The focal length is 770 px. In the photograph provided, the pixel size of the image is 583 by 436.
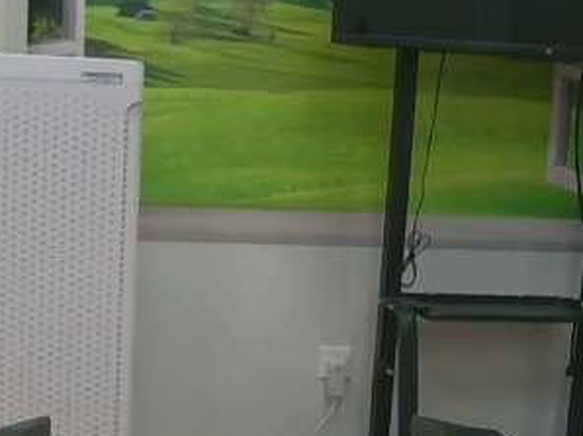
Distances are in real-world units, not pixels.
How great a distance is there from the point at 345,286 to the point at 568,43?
2.443 feet

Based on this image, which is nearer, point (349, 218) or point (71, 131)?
point (71, 131)

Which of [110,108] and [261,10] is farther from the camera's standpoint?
[261,10]

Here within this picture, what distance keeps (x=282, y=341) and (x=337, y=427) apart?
275 mm

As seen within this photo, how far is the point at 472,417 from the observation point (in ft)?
6.835

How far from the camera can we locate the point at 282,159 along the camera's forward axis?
1.920 m

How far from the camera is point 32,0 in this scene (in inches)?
69.65

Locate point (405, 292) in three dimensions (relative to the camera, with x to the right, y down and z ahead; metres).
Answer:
(0.280, 0.188, 1.977)

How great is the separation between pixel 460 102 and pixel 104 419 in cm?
117.6

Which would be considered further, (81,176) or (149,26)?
(149,26)

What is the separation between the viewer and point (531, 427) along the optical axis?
6.960 ft

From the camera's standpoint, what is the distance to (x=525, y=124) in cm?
203.1

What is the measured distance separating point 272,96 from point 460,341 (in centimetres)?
79.3

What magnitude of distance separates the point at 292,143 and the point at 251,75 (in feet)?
0.633

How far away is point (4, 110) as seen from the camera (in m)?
1.280

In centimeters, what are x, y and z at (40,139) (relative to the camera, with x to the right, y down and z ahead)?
(-43.2, -13.5, 129.6)

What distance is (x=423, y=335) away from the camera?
2.030m

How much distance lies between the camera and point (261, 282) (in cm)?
193.8

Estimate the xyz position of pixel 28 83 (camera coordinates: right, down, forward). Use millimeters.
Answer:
(-448, -230, 1285)

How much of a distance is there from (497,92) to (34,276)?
125.1 cm

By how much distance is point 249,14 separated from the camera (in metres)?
1.873
